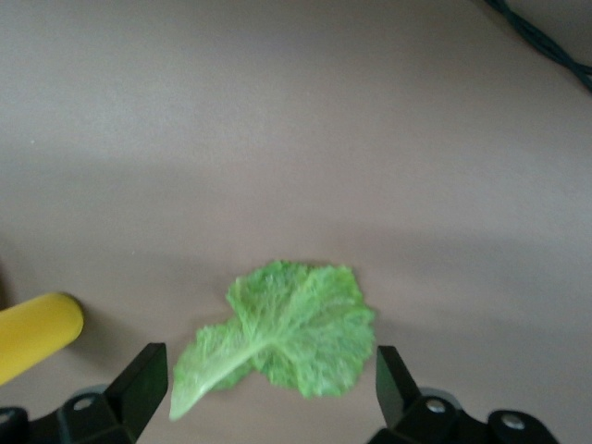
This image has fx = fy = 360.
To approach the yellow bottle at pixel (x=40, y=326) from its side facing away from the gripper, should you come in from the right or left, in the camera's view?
left
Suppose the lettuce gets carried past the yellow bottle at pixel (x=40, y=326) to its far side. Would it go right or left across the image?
left
